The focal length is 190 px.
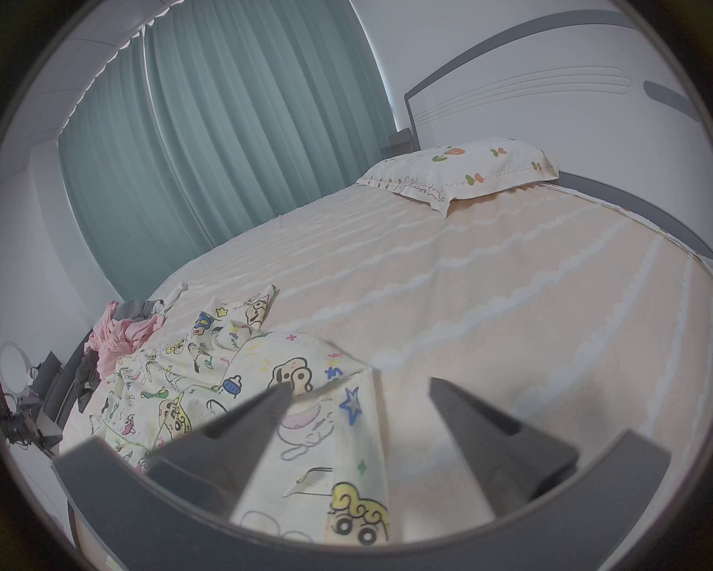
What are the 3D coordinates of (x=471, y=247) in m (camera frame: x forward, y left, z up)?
(0.216, -0.144, 0.048)

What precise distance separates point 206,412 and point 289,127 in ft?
5.033

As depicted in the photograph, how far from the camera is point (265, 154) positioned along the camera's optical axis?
1.099 metres

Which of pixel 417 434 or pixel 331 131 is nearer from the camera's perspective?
pixel 417 434

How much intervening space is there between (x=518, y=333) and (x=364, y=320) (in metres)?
0.131

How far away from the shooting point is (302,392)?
0.397ft

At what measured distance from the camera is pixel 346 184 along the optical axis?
136.6 cm

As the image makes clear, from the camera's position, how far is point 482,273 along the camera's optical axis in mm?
175

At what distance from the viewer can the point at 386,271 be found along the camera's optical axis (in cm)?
23.5

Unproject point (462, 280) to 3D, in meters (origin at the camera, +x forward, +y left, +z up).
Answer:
(0.177, -0.106, 0.005)

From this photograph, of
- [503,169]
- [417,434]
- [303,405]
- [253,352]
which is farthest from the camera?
[503,169]

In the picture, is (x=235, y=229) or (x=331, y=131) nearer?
(x=331, y=131)

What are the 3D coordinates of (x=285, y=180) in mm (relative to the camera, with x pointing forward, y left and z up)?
(1228, 511, 750)

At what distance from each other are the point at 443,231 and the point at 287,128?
138.9 cm

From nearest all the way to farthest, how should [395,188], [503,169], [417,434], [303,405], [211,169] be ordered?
[417,434], [303,405], [503,169], [395,188], [211,169]

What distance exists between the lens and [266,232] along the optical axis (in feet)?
2.515

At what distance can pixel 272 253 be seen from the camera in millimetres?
467

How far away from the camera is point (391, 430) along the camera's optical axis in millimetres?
98

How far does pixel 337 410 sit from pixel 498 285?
17.4cm

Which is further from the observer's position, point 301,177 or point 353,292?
point 301,177

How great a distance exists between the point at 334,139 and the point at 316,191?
1.312 ft

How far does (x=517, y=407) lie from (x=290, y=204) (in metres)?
1.530

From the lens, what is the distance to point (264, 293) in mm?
268
